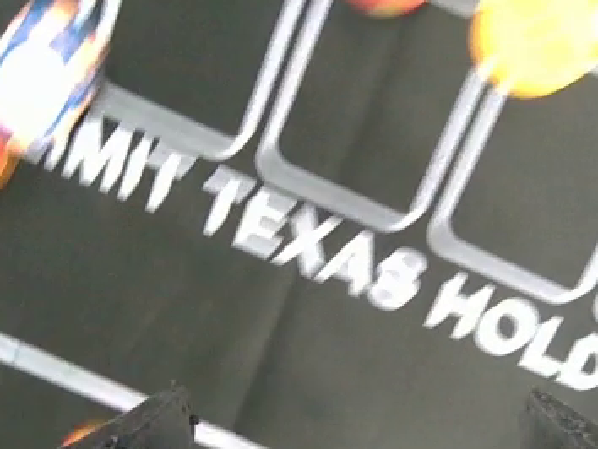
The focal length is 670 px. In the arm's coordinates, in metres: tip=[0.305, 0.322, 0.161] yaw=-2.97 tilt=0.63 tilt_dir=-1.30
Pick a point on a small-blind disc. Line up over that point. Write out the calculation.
Small-blind disc: pixel (539, 27)
Spot straight below the gripper: (380, 286)
Offset right in the image ≈ 0.062 m
Offset up in the image ≈ 0.104 m
Image right, in the arm's axes = (cos(yaw), sin(yaw)) = (cos(-2.97), sin(-2.97)) = (-0.985, -0.171)
Image up, in the arm's axes = (-sin(yaw), cos(yaw)) = (0.171, -0.985)
Move = offset right * image right + offset up * image up = 0.062 * (-0.985, -0.171) + 0.104 * (0.171, -0.985) = (-0.043, -0.113) m
Goal = tip + move = (0.305, 0.322) + (-0.043, -0.113) = (0.262, 0.209) m
Length of the move = sqrt((-0.043)^2 + (-0.113)^2) = 0.121 m
Lined up before the move (within 0.02 m)? 0.121 >= 0.02, so no
